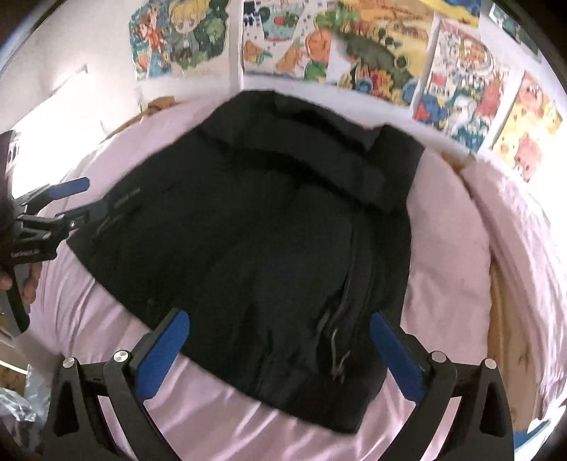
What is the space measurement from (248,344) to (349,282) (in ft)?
0.44

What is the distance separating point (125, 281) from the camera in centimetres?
24.5

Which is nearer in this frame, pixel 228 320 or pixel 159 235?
pixel 228 320

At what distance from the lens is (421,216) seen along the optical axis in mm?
335

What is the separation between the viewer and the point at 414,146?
1.335 feet

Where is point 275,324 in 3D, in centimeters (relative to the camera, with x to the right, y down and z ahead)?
(-0.4, 7.6, 20.4)

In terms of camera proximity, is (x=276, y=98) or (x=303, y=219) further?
(x=276, y=98)

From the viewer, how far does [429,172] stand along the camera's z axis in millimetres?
387

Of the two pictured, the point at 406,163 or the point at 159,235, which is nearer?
the point at 159,235

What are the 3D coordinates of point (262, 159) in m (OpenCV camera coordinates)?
(-0.032, -0.165, 0.393)

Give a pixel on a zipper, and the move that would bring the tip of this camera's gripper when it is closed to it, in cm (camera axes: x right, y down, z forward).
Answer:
(337,340), offset (6.1, 6.6, 8.8)

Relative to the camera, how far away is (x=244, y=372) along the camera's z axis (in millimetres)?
187

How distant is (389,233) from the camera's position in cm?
31.4

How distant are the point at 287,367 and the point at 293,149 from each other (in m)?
0.35

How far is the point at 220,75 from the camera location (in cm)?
53.2

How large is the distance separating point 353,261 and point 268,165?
0.24m

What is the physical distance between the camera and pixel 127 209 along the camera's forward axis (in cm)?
30.1

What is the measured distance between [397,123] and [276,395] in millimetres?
698
